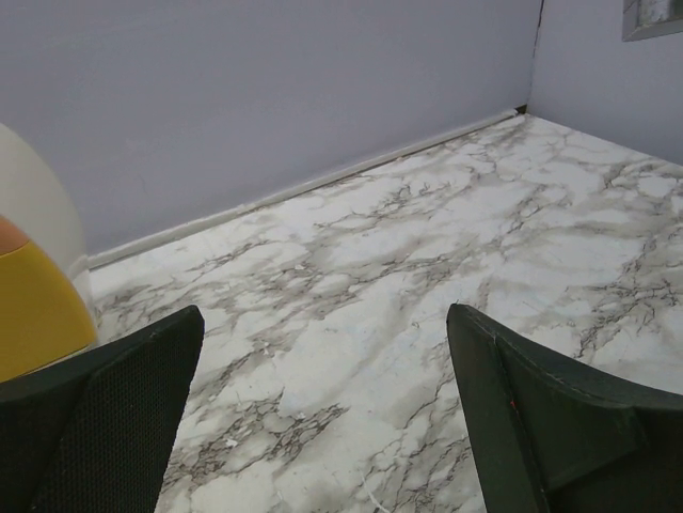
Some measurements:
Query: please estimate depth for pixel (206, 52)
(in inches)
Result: I'd estimate 18.9 in.
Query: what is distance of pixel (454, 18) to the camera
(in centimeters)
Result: About 61.6 cm from the camera.
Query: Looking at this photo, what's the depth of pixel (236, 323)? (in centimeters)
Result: That's 41.2 cm.
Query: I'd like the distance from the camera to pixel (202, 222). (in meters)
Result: Roughly 0.566 m from the viewpoint.
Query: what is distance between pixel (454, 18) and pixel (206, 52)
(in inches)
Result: Best guess: 14.6 in.
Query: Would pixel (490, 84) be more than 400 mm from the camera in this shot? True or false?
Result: true
